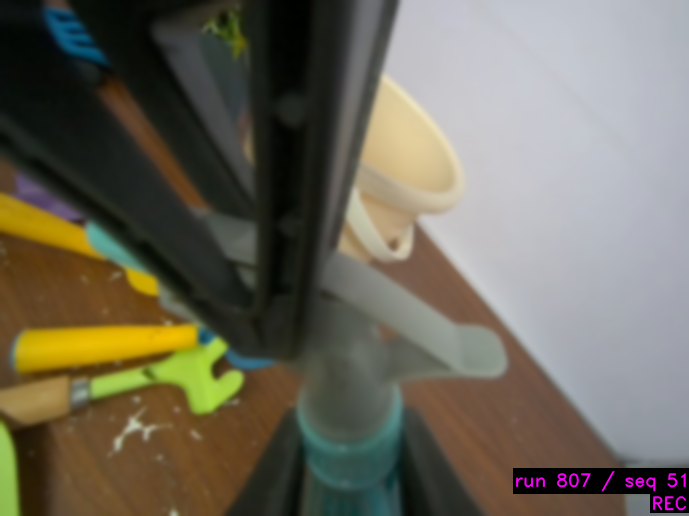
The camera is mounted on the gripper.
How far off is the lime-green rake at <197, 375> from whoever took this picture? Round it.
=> Approximately 23 centimetres.
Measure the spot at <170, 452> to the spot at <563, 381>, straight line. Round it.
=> Estimated: 62 centimetres.
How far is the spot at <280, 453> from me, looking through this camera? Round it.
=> Depth: 7 centimetres.
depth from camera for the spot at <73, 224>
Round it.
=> Roughly 24 centimetres.
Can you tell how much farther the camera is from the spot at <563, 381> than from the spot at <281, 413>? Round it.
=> About 26 centimetres.
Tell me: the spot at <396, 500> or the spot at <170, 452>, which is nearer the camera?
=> The spot at <396, 500>, I think.
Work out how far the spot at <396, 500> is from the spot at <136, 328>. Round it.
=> 22 centimetres
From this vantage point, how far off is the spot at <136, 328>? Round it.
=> Around 22 centimetres.
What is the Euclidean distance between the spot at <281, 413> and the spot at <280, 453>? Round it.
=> My estimate is 22 centimetres.
